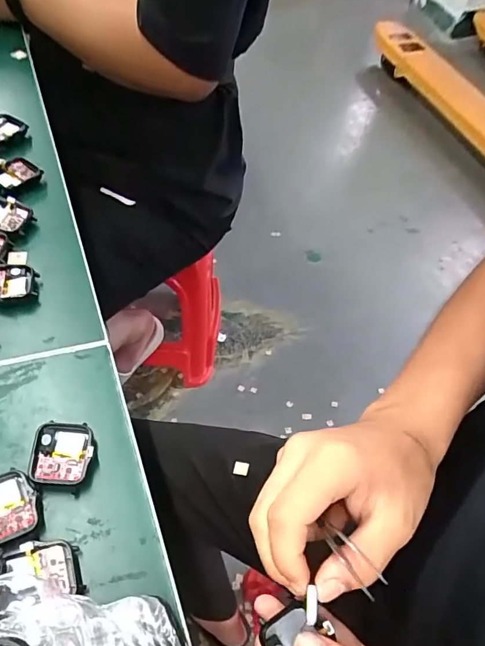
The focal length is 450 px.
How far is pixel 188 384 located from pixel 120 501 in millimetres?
935

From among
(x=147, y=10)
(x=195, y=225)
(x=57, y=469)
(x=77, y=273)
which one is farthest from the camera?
(x=195, y=225)

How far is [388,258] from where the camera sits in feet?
5.807

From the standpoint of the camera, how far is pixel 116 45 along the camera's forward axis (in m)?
0.587

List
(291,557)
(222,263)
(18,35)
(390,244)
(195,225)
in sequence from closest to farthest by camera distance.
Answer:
(291,557), (18,35), (195,225), (222,263), (390,244)

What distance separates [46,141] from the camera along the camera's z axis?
504 millimetres

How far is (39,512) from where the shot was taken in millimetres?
239

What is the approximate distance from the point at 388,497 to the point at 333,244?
4.986ft

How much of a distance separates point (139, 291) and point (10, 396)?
0.470 m

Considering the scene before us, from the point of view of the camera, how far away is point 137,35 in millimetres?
546

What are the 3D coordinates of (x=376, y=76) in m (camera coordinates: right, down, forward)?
(0.576, -1.065, 2.501)

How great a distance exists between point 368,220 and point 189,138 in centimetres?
120.3

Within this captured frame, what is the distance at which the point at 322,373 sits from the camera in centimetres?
129.8

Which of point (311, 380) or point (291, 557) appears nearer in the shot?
point (291, 557)

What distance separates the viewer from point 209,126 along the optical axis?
67.9 cm

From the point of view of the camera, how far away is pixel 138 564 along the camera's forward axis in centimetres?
23.7

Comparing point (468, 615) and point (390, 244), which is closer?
point (468, 615)

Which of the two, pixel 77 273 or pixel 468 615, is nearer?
pixel 468 615

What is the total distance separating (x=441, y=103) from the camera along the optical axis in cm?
256.8

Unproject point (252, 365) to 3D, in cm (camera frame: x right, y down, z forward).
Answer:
(2.2, 13.0, 126.6)

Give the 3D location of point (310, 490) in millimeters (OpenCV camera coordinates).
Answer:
(34, 86, 223)

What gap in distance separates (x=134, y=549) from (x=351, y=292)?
1.555 meters

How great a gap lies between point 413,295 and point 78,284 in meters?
1.573
